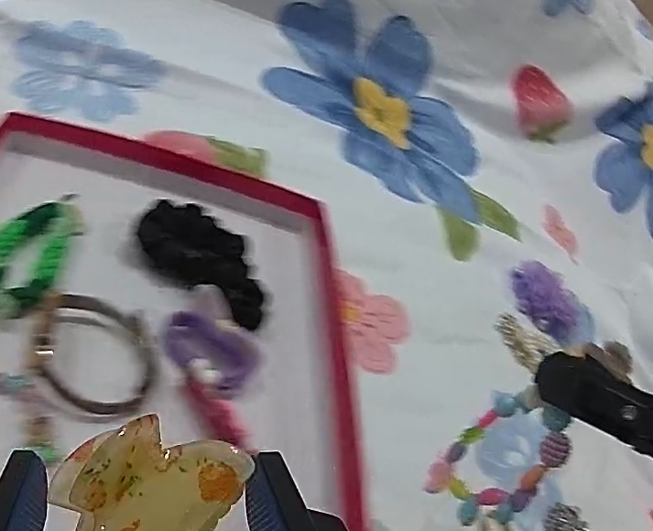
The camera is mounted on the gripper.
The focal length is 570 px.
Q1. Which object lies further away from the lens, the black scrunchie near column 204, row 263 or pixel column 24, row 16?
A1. Pixel column 24, row 16.

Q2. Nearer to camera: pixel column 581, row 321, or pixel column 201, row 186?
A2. Pixel column 201, row 186.

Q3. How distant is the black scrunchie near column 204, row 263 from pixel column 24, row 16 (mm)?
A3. 252 mm.

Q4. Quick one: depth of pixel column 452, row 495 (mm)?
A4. 300 mm.

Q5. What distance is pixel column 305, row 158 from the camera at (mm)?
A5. 444 mm.

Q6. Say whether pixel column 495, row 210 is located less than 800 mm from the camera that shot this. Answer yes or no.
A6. Yes.

